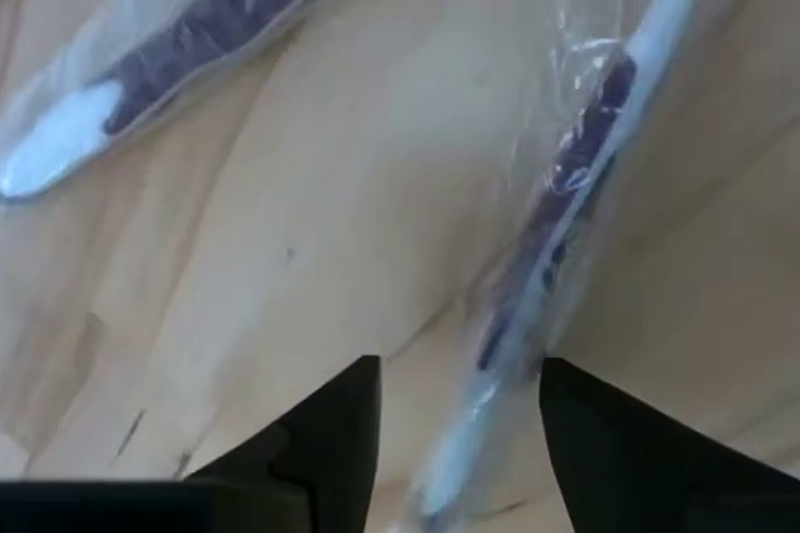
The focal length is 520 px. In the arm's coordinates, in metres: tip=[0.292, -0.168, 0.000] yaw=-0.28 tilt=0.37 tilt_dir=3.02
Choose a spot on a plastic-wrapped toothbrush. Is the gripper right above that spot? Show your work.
Plastic-wrapped toothbrush: pixel (540, 272)
Where the gripper would land: (476, 351)
Error right in the image: about 0.012 m
Error up in the image: about 0.022 m
Image right, in the arm's axes = (cos(yaw), sin(yaw)) = (cos(-0.28), sin(-0.28)) = (0.961, -0.276)
Image up, in the arm's axes = (-sin(yaw), cos(yaw)) = (0.276, 0.961)
Move = error right * image right + error up * image up = 0.012 * (0.961, -0.276) + 0.022 * (0.276, 0.961) = (0.018, 0.018) m
Target = tip + move = (0.292, -0.168) + (0.018, 0.018) = (0.310, -0.150) m
Length of the move = sqrt(0.018^2 + 0.018^2) = 0.025 m
Lined up (within 0.02 m)? 0.025 >= 0.02, so no
